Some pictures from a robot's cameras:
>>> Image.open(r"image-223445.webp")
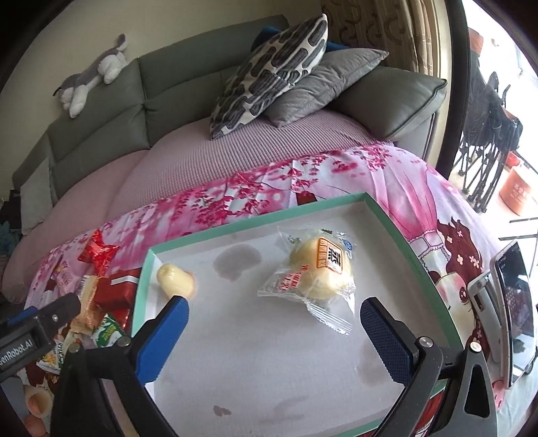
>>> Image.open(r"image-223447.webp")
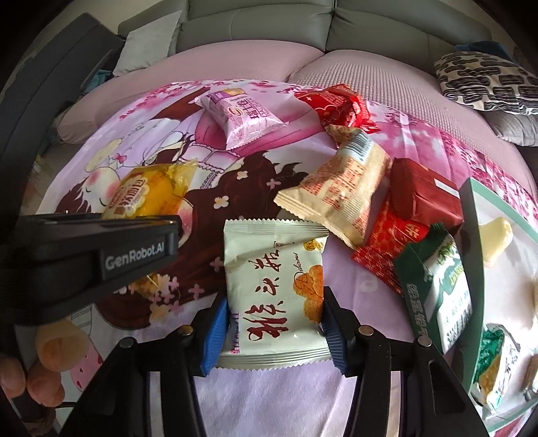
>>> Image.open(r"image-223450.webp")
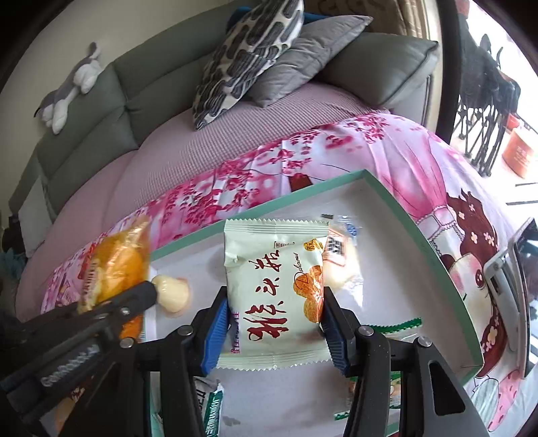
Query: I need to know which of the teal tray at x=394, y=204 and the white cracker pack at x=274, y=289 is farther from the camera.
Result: the teal tray
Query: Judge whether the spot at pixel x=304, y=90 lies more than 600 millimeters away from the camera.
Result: no
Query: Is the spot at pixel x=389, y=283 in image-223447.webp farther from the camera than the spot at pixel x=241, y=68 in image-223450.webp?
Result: no
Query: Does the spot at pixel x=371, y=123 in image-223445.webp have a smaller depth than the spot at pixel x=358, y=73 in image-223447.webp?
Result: no
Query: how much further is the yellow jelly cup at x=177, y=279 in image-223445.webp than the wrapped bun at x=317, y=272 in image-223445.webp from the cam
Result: 44 millimeters
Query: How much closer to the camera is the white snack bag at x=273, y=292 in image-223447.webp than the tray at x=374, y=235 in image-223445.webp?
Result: 121 millimeters
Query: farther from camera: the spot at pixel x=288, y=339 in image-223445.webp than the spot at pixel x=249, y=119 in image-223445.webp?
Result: no
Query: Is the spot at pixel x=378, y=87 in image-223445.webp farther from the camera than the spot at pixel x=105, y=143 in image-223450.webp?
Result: no
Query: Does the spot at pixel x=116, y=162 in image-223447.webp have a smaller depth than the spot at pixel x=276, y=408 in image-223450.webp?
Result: no
